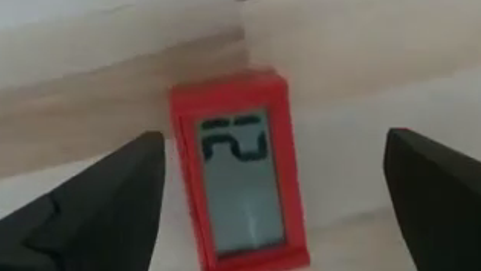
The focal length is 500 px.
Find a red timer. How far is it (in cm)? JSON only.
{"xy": [231, 115], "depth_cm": 14.1}
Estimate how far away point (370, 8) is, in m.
0.16
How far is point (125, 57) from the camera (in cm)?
14.8
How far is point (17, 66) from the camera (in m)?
0.14
